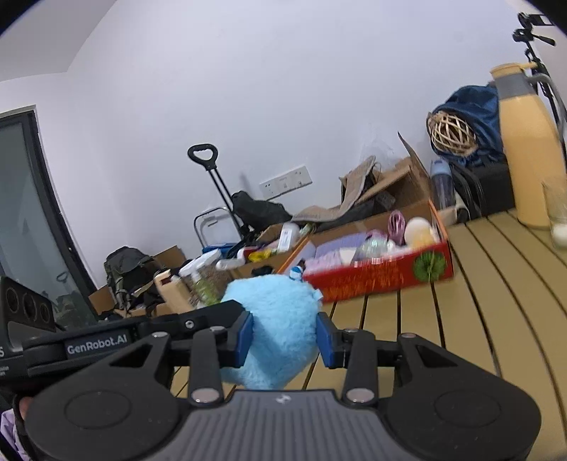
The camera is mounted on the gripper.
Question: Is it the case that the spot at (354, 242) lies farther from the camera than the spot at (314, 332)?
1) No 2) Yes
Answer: 2

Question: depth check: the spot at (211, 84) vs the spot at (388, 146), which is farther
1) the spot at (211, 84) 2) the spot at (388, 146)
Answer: 1

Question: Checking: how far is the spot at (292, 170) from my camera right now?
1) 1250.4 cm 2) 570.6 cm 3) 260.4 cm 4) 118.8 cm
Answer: 4

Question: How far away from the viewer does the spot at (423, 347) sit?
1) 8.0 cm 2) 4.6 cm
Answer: 1

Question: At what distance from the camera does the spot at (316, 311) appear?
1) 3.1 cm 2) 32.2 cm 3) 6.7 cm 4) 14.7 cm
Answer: 4

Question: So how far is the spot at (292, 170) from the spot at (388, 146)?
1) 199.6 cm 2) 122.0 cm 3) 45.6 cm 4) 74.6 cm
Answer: 3

